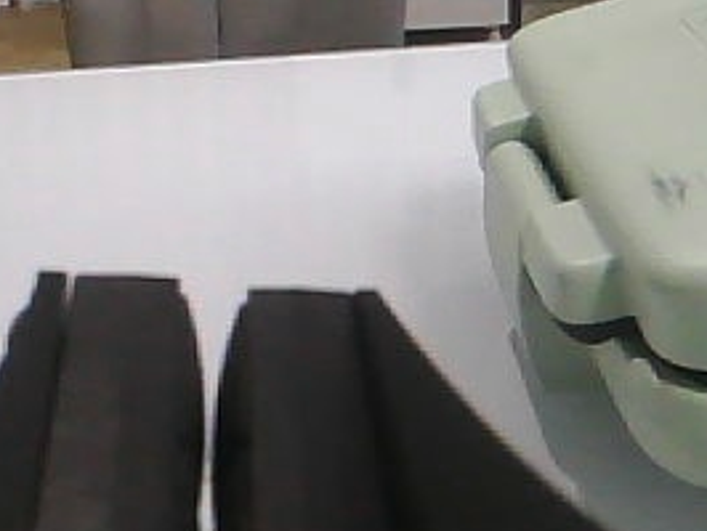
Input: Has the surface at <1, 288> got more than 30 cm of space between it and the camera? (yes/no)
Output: Yes
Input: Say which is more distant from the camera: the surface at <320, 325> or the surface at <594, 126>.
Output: The surface at <594, 126>
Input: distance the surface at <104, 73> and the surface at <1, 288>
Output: About 32.8 cm
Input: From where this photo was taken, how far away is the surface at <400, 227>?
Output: About 65.2 cm
